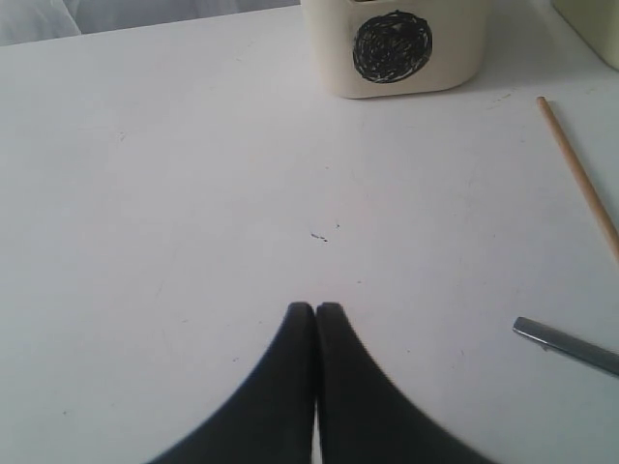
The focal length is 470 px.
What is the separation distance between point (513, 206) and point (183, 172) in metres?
0.240

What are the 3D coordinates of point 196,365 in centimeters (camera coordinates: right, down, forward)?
(-5.6, 7.8, 24.0)

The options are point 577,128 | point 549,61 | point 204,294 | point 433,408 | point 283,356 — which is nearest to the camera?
point 283,356

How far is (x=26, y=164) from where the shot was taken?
0.422m

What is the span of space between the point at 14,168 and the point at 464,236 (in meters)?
0.378

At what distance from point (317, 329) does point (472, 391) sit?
13.9cm

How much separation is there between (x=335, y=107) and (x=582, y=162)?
197 mm

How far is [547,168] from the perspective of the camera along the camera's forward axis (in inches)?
12.30

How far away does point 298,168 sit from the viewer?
356 millimetres

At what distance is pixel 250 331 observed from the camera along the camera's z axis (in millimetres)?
250

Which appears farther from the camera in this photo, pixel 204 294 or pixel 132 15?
pixel 132 15

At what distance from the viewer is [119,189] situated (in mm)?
370

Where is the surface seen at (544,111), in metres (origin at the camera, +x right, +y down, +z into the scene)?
(0.177, -0.074, 0.360)

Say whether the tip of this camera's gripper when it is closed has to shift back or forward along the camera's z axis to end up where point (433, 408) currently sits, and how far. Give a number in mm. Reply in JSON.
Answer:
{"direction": "forward", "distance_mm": 86}

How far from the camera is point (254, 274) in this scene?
0.921 ft

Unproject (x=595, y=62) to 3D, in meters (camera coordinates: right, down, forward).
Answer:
(0.243, -0.126, 0.407)

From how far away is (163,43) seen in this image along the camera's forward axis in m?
0.620

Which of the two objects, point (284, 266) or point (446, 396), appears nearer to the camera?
point (446, 396)

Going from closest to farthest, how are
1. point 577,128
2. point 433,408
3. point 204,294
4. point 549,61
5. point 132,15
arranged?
point 433,408, point 204,294, point 577,128, point 549,61, point 132,15

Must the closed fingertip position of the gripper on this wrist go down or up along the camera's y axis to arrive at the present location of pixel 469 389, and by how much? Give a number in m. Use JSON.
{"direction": "down", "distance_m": 0.046}

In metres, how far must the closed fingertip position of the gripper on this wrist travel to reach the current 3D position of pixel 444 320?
0.137

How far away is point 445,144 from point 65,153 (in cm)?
32.6

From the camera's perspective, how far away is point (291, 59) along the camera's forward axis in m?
0.520

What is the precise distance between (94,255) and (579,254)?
292mm

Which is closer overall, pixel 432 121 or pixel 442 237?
pixel 442 237

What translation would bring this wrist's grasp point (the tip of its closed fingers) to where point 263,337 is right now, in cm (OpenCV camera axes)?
(-2.4, 3.4, 12.6)

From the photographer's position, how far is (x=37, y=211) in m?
0.364
